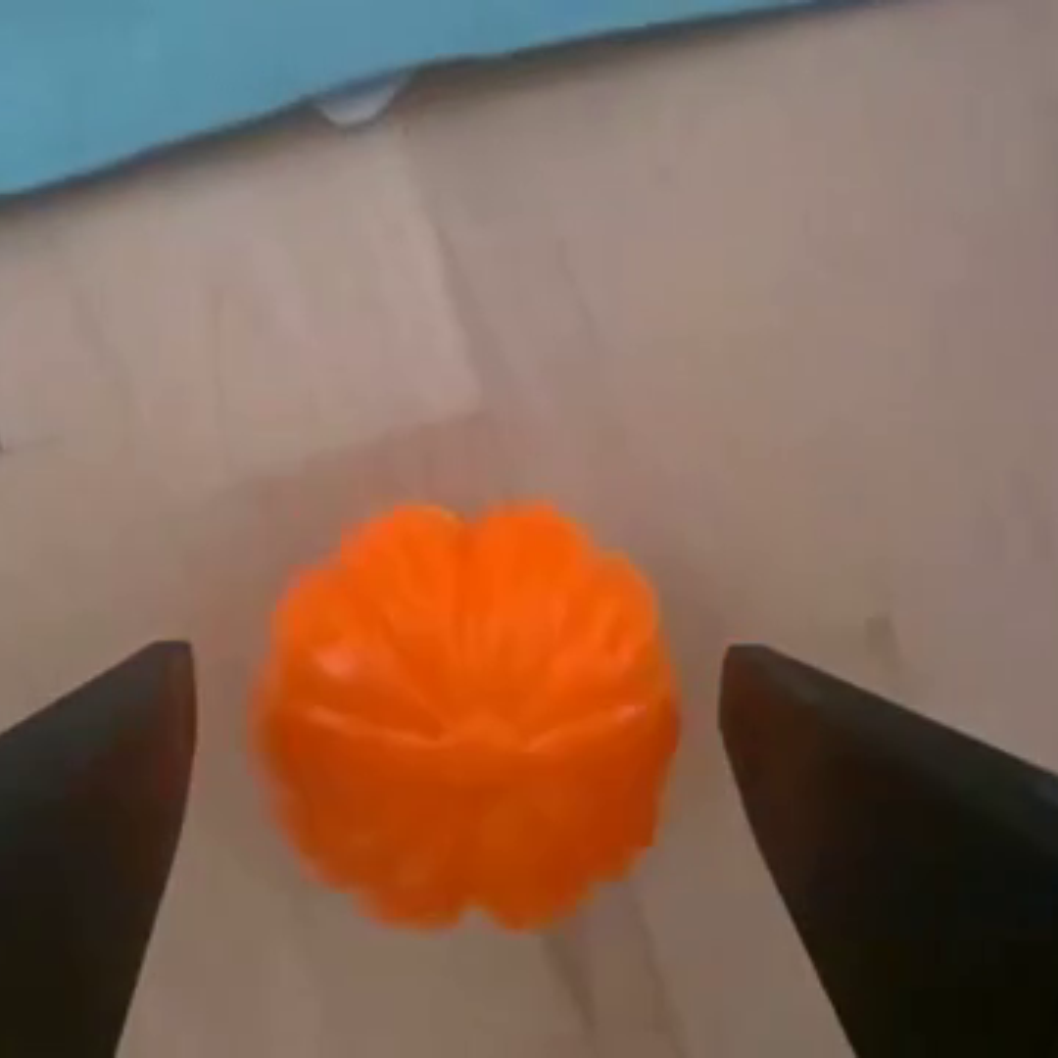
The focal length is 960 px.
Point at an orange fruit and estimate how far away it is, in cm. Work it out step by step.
Location: (468, 706)
Edge pixels: (254, 715), (677, 715)
Apparent size = 677 - 254 = 423 px
Physical size: about 4.7 cm
Distance from the camera = focal length * physical size / apparent size = 960 * 4.7 / 423 = 10.7 cm
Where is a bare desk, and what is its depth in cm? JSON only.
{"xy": [983, 354], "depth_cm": 13.6}
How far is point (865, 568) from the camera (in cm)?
13.6
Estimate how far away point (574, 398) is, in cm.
13.6
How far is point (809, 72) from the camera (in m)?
0.135
